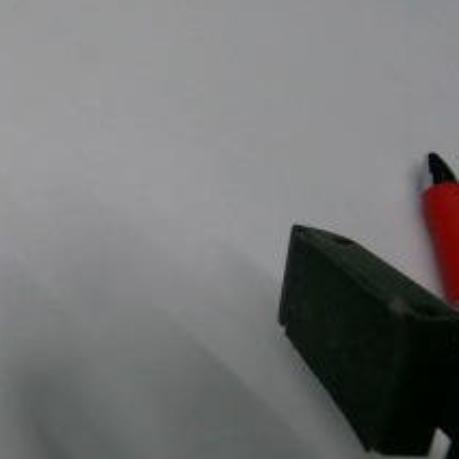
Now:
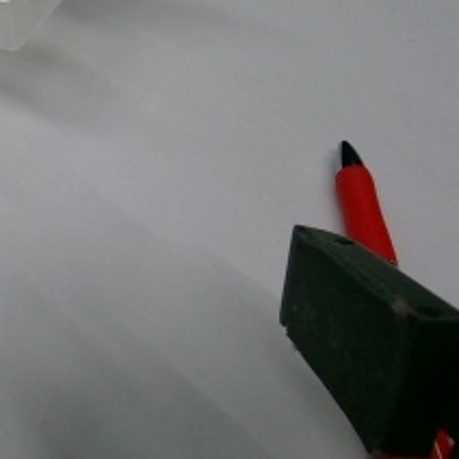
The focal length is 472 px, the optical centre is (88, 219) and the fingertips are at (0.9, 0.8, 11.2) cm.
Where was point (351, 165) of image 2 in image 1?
[443, 181]
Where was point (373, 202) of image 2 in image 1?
out of view
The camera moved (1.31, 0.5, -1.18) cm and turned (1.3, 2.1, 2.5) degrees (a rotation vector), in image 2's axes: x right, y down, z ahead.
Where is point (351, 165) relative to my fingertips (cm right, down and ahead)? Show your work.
In image 1: (443, 181)
Lens distortion: small
Corrected for the turn = (443, 181) rotated by (-1.3, -2.1, -2.5) degrees = (414, 178)
Parallax in x = 414 - 351 = 63 px
Pixels from centre = 414 - 88 = 326 px
Depth = (focal length * move right - pixels from centre * move ahead) / parallax = (472 * 1.31 - 326 * (-1.18)) / 63 = (618.32 - (-384.68)) / 63 = 1003 / 63 = 15.9 cm
Right of the camera = (x - centre x) * depth / focal length = (351 - 88) * 15.9 / 472 = 8.9 cm
Down from the camera = (y - centre y) * depth / focal length = (165 - 219) * 15.9 / 472 = -1.8 cm
Offset = (right, down, depth) - fingertips = (8.9, -1.8, 15.9) - (0.9, 0.8, 11.2) = (8.0, -2.6, 4.7) cm
Would closing now pinch that exact spot? no
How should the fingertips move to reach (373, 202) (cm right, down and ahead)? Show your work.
In image 1: out of view, so can't triangulate
Depth ≈ 14.6 cm
Right of the camera = (x - centre x) * depth / focal length = (373 - 88) * 14.6 / 472 = 8.8 cm
Down from the camera = (y - centre y) * depth / focal length = (202 - 219) * 14.6 / 472 = -0.5 cm
Offset = (right, down, depth) - fingertips = (8.8, -0.5, 14.6) - (0.9, 0.8, 11.2) = (7.9, -1.3, 3.4) cm
Would closing now pinch that exact spot? no
